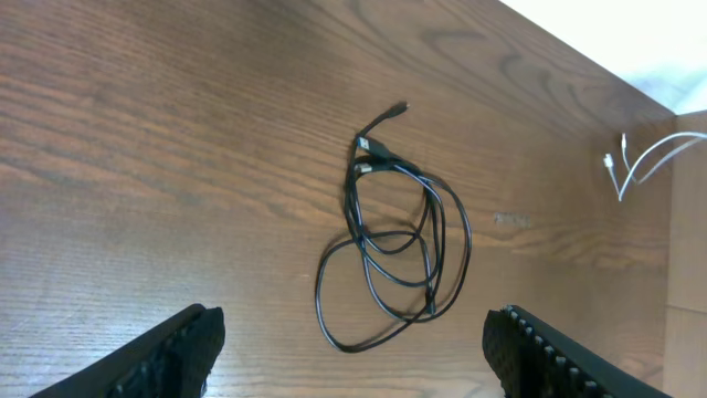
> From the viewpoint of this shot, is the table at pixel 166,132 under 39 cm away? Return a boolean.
true
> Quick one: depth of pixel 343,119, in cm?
38.1 cm
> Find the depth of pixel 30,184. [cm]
25.7 cm
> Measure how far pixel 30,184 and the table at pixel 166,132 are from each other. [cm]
9.9 cm
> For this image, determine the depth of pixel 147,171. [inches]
11.5 in
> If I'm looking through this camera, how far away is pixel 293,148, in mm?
354 mm
